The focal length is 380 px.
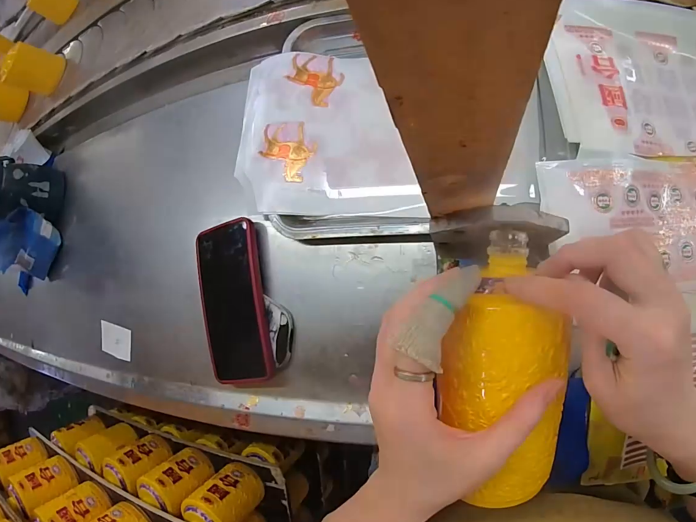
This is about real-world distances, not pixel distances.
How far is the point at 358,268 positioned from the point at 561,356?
0.212m

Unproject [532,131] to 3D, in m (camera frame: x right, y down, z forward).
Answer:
(0.172, -0.130, 0.318)

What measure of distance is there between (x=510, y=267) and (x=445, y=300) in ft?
0.213

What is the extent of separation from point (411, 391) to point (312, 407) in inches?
8.50

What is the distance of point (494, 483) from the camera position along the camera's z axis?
19.9cm

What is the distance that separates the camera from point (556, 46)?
292mm

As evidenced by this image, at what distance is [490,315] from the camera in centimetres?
19.1

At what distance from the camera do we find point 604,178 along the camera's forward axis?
0.280 meters

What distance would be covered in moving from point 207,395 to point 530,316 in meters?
0.378

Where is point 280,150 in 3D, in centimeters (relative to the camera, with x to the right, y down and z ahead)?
(-7.2, -11.2, 37.4)

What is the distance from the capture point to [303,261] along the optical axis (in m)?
0.385

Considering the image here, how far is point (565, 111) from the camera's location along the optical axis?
0.966 feet

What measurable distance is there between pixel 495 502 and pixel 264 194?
34.6 centimetres

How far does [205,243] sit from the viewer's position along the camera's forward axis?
401 millimetres

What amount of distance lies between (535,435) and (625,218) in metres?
0.222

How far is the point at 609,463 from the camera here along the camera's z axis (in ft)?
0.874

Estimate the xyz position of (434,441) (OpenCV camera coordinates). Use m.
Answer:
(0.043, 0.096, 0.180)

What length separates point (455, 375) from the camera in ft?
0.687
